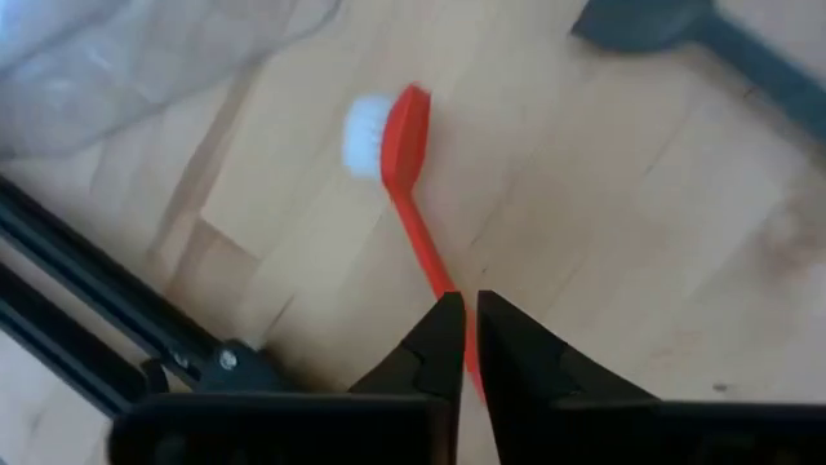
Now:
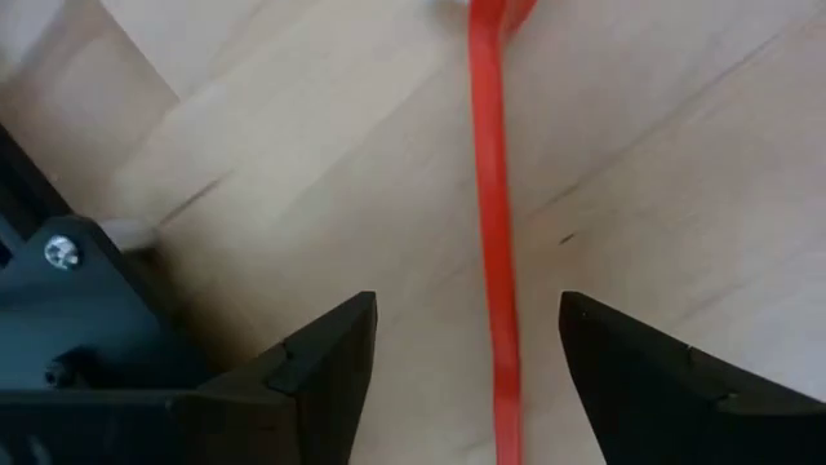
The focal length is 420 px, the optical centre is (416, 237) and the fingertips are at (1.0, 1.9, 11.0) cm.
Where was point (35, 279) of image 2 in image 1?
[217, 378]
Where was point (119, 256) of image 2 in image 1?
[257, 355]
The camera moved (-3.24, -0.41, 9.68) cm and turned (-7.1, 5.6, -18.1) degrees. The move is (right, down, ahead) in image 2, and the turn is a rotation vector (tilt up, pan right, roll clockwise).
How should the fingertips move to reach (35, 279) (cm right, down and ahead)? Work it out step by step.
In image 1: (217, 378)
Lens distortion: small
Corrected for the turn = (217, 378) rotated by (7.1, -5.6, 18.1) degrees = (143, 253)
Parallax in x = 143 - 35 = 108 px
Pixels from centre = 143 - 416 = -273 px
Depth = (focal length * move right - pixels from centre * move ahead) / parallax = (420 * (-3.24) - (-273) * 9.68) / 108 = (-1360.8 - (-2642.64)) / 108 = 1281.84 / 108 = 11.9 cm
Right of the camera ~ -11.0 cm
Down from the camera ~ 1.2 cm
From the fingertips = (right, down, depth) - fingertips = (-11.0, 1.2, 11.9) - (1.0, 1.9, 11.0) = (-12.0, -0.7, 0.9) cm
Between the fingers? no
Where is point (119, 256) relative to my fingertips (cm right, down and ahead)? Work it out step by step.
In image 1: (257, 355)
Lens distortion: small
Corrected for the turn = (257, 355) rotated by (7.1, -5.6, 18.1) degrees = (190, 243)
Parallax in x = 190 - 119 = 71 px
Pixels from centre = 190 - 416 = -226 px
Depth = (focal length * move right - pixels from centre * move ahead) / parallax = (420 * (-3.24) - (-226) * 9.68) / 71 = (-1360.8 - (-2187.68)) / 71 = 826.88 / 71 = 11.6 cm
Right of the camera = (x - centre x) * depth / focal length = (119 - 416) * 11.6 / 420 = -8.2 cm
Down from the camera = (y - centre y) * depth / focal length = (256 - 237) * 11.6 / 420 = 0.5 cm
From the fingertips = (right, down, depth) - fingertips = (-8.2, 0.5, 11.6) - (1.0, 1.9, 11.0) = (-9.2, -1.4, 0.6) cm
Between the fingers? no
